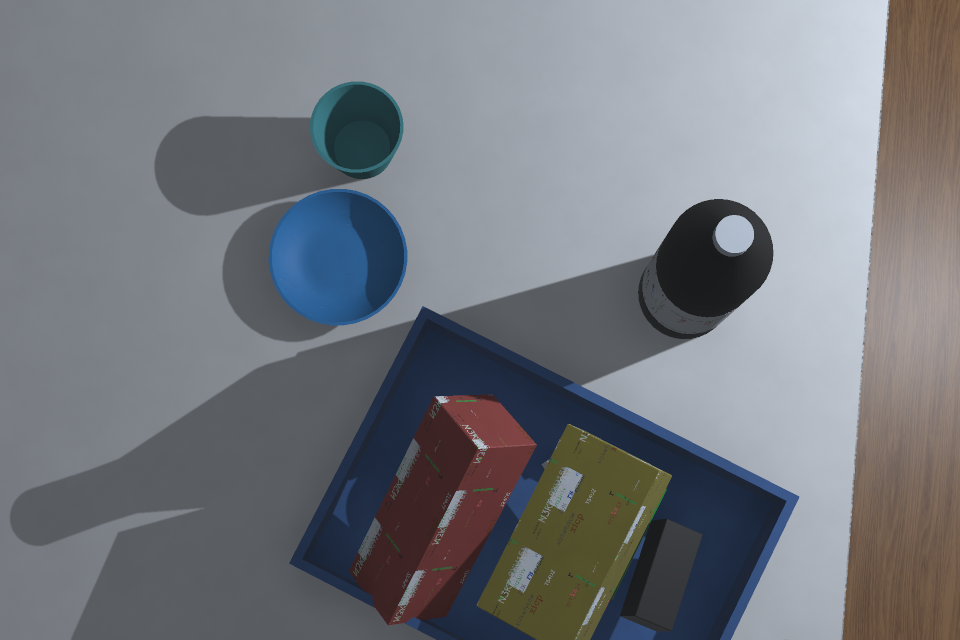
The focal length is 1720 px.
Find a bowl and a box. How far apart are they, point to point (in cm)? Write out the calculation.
Bowl: pixel (338, 257), depth ≈ 164.1 cm
Box: pixel (574, 539), depth ≈ 148.0 cm
Gap across the image ≈ 32.9 cm
Depth gap = 164.1 - 148.0 = 16.1 cm
Straight-line distance = √(gap across the image² + depth gap²) = √(32.9² + 16.1²) = 36.6 cm
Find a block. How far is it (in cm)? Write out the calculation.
Pixel: (661, 575)
Opposite edges: (644, 626), (678, 524)
Size in the image = √((678 - 644)² + (626 - 524)²) = 108 px
True size ≈ 9.5 cm
Depth = focal length × true size / size in the image = 1720 × 9.5 / 108 = 151.3 cm
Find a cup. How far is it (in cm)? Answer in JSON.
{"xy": [357, 128], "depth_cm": 165.8}
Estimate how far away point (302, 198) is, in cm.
165.3
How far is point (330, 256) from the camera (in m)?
1.641
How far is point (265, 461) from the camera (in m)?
1.619
